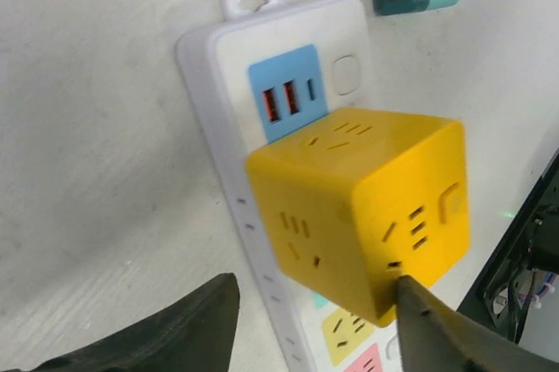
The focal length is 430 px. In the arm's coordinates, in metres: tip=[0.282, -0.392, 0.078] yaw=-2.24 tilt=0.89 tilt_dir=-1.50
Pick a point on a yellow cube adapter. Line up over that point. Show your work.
Yellow cube adapter: pixel (356, 210)
Where the gripper would land: (218, 235)
Gap right in the picture ≈ 0.000 m
Gap up in the picture ≈ 0.031 m
Picture right, in the arm's axes = (cos(yaw), sin(yaw)) = (cos(-2.24), sin(-2.24)) = (-0.620, -0.784)
Picture up, in the arm's axes = (-sin(yaw), cos(yaw)) = (0.784, -0.620)
Move = gap right * picture right + gap up * picture up = 0.000 * (-0.620, -0.784) + 0.031 * (0.784, -0.620) = (0.024, -0.019) m
Target = tip + move = (0.282, -0.392) + (0.024, -0.019) = (0.306, -0.411) m
Length of the move = sqrt(0.024^2 + (-0.019)^2) = 0.031 m
Lined up already (within 0.02 m)? 0.031 >= 0.02, so no
